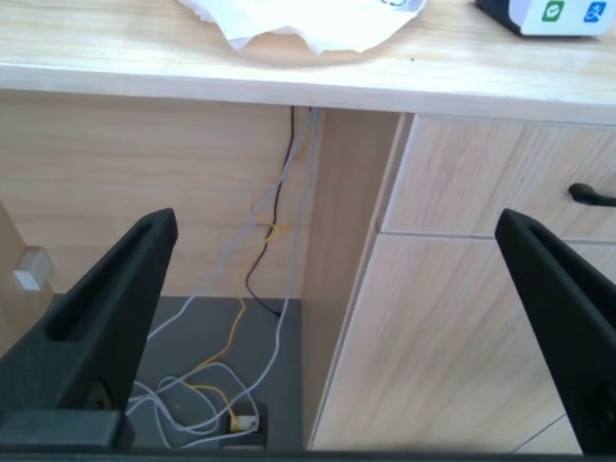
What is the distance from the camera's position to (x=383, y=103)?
328 millimetres

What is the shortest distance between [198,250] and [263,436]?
49.1 centimetres

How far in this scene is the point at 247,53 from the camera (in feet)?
1.110

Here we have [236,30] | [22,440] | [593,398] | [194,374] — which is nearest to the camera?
[22,440]

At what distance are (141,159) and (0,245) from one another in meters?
0.402

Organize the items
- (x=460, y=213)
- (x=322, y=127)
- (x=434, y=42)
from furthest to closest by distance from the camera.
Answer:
(x=322, y=127) → (x=460, y=213) → (x=434, y=42)

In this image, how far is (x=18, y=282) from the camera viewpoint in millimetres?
1040

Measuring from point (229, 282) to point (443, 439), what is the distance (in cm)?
67.8

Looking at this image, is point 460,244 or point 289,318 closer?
point 460,244

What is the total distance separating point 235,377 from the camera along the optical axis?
1.099 metres

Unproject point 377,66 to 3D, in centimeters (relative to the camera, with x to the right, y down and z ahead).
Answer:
(5.4, -12.9, 33.5)

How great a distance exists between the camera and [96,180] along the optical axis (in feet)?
3.100

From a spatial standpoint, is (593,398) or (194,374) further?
(194,374)

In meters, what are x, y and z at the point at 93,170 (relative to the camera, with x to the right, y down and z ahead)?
(-0.469, -0.132, 0.924)

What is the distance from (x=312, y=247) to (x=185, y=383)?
0.494 metres

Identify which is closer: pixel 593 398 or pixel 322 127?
pixel 593 398

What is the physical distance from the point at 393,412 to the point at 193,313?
67.7cm

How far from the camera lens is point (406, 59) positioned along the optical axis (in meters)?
0.344

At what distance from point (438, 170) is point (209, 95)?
204 millimetres

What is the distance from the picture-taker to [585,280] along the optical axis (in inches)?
4.00

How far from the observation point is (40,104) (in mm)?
815

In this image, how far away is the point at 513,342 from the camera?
565mm

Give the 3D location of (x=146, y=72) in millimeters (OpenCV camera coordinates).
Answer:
(-119, -117, 314)
